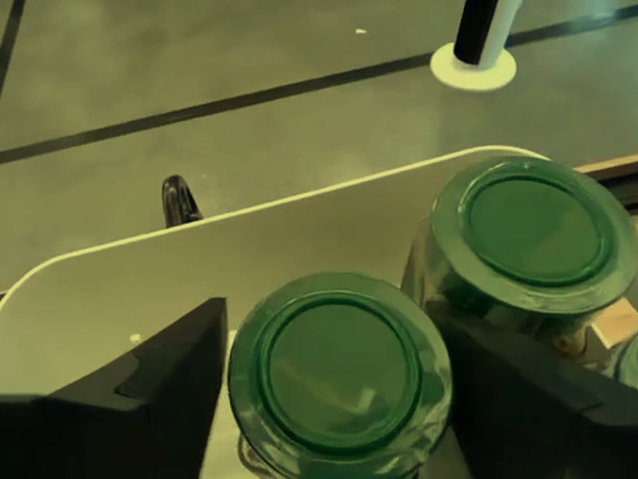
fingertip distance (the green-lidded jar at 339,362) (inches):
1.2
